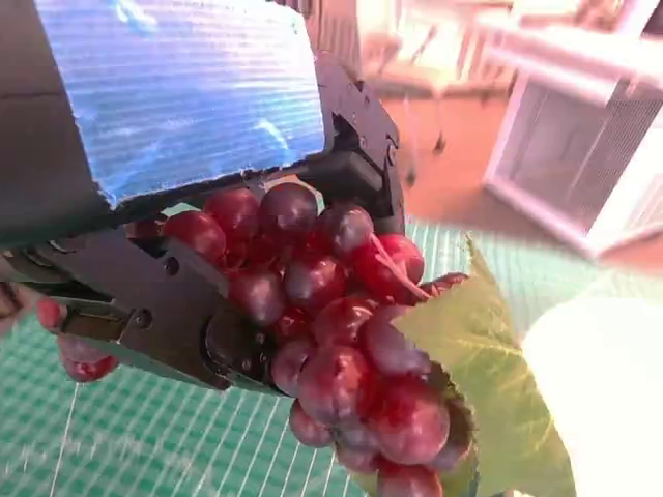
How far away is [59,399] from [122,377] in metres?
0.031

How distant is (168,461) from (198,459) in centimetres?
1.4

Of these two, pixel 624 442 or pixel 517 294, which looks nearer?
pixel 624 442

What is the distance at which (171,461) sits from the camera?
19.5 cm

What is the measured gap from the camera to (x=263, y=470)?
19.5 cm

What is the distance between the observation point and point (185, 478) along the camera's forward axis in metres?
0.189

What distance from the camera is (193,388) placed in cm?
22.6

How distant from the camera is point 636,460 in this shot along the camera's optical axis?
21.5 centimetres

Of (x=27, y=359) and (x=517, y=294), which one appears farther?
(x=517, y=294)

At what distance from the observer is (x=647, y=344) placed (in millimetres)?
263

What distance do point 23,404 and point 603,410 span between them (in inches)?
12.67

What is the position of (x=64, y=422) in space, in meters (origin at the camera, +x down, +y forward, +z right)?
(0.087, 0.204, -0.135)

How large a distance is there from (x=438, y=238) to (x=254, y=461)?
0.826 feet

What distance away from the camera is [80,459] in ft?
0.627

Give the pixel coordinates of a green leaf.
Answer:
(468, 347)

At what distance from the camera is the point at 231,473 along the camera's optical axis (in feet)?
0.631

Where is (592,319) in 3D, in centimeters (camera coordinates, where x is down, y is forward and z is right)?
(4.2, 25.0, 16.3)
